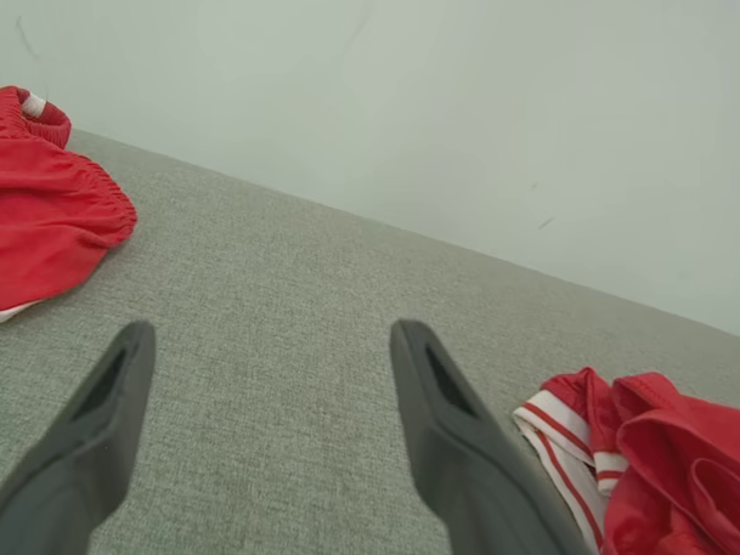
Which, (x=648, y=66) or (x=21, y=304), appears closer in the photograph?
(x=21, y=304)

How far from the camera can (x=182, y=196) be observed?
1.190 feet

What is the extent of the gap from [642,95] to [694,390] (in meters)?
0.333

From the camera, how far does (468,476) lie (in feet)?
0.251

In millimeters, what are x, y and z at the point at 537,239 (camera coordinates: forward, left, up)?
(674, -174, 41)

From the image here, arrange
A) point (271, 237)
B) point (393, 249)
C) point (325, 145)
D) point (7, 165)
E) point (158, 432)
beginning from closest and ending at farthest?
point (158, 432) < point (7, 165) < point (271, 237) < point (393, 249) < point (325, 145)

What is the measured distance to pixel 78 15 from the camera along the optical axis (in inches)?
20.11

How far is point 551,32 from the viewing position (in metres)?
0.576

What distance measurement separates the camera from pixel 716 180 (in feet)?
2.179

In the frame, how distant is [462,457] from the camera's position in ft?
0.257

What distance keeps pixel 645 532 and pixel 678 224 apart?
1.769 ft

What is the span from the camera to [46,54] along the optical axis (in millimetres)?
521

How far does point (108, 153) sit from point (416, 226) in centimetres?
34.3

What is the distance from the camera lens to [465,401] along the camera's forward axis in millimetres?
88

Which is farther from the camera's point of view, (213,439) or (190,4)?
(190,4)

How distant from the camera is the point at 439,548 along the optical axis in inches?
8.26

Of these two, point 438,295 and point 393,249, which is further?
point 393,249

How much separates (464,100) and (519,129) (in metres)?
0.063

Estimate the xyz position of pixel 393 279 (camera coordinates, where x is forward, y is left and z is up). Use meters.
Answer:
(0.366, -0.012, -0.001)

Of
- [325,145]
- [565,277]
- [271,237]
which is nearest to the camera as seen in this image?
[271,237]

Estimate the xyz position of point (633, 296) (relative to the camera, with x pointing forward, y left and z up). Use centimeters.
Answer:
(72.1, -28.9, -2.2)

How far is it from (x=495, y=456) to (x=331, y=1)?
53.8cm

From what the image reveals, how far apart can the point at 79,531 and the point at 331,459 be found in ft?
0.514
